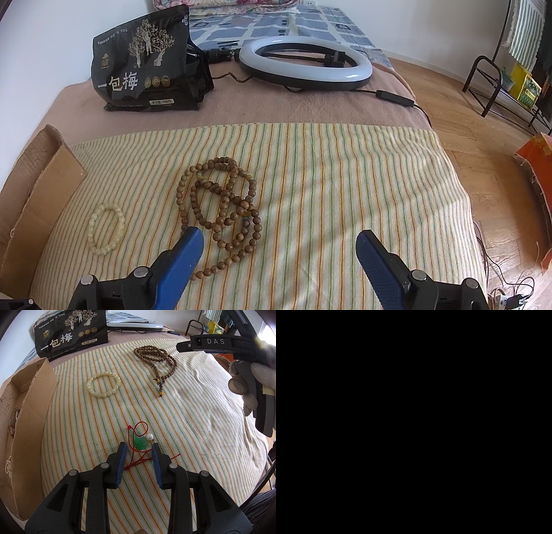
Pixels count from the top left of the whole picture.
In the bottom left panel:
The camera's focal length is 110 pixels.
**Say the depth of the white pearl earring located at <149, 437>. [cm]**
12.8 cm from the camera.

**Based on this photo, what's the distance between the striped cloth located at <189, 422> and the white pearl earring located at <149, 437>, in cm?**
6.8 cm or so.

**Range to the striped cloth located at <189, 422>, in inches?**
Close to 5.7 in.

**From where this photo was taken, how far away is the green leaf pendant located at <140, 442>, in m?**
Roughly 0.126 m.

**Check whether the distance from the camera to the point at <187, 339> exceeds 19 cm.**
yes

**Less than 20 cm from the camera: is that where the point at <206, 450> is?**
yes

